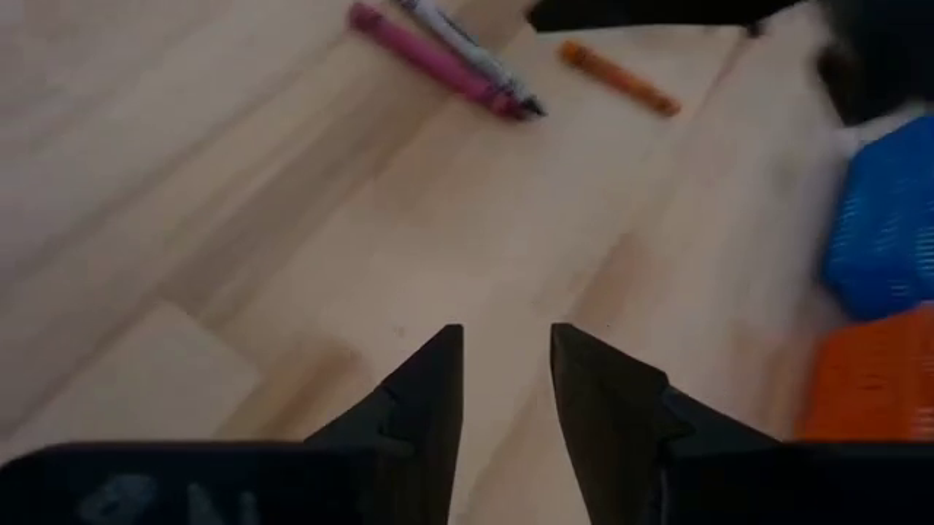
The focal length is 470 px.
Toward the brown-orange crayon: must the magenta shift left or right in the frame?

Right

what vertical direction in the picture gets the gripper away from the brown-orange crayon, down or up?

Down

what vertical direction in the picture gets the gripper closer to the magenta, down or up?

Up

